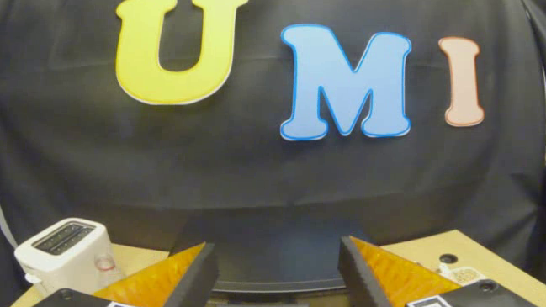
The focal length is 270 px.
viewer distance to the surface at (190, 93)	58.3cm
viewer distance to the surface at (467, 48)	61.8cm
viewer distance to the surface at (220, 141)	61.8cm
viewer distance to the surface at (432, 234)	73.6cm
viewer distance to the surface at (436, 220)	72.4cm
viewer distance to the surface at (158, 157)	60.9cm
